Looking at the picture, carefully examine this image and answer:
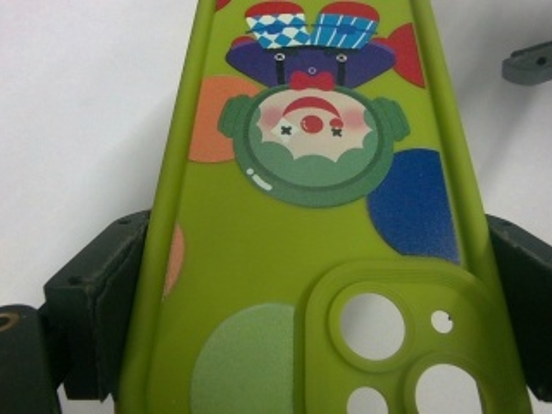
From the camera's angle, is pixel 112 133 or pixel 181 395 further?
pixel 112 133

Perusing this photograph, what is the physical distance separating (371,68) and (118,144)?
0.483 ft

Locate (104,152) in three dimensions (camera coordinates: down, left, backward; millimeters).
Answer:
(-28, 89, -193)

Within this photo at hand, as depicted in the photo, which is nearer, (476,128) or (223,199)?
(223,199)

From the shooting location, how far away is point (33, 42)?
22.0 centimetres

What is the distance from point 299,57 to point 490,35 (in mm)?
204

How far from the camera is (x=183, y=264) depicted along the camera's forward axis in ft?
0.242

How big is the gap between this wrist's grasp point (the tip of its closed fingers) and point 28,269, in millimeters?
134

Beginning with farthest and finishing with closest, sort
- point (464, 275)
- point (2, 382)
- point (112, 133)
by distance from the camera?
point (112, 133)
point (464, 275)
point (2, 382)

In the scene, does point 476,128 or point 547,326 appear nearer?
point 547,326

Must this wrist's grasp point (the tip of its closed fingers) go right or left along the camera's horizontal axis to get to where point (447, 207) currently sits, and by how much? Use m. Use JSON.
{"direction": "right", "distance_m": 0.026}

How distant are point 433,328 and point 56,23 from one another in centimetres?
26.5

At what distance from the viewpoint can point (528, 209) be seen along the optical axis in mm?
190

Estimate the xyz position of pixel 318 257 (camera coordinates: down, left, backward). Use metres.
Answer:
(0.010, -0.008, -0.072)

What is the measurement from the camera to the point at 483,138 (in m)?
0.205

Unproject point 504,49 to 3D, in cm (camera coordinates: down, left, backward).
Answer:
(-9.8, -14.2, -23.2)

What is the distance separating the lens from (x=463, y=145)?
82 millimetres

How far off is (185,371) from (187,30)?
21.5 cm

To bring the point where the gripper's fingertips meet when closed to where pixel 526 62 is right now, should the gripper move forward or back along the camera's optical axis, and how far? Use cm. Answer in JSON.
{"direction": "forward", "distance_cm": 2.4}

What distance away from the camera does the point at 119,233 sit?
0.078 meters

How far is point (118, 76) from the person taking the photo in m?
0.212

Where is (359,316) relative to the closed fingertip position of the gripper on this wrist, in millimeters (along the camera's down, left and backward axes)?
(41, -28, -52)

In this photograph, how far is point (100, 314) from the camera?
0.205ft

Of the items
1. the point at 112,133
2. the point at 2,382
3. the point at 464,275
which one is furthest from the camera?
the point at 112,133

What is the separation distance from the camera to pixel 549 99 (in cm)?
21.8

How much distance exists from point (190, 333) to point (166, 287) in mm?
10

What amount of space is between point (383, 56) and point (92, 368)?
0.094 metres
